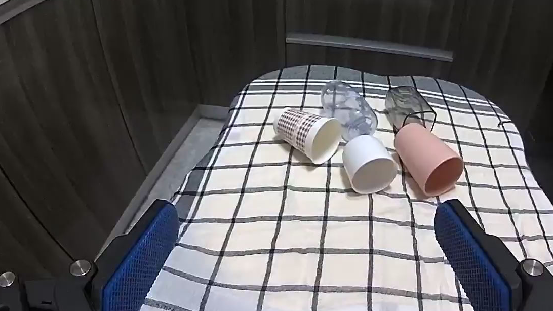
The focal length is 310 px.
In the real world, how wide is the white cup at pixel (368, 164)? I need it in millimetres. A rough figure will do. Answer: 64
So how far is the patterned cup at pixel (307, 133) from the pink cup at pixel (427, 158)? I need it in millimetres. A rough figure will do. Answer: 176
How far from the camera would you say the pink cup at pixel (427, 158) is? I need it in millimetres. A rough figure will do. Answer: 405
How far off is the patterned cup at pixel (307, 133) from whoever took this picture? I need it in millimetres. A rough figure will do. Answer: 450
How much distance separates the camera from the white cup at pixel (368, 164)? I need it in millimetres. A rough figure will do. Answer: 397
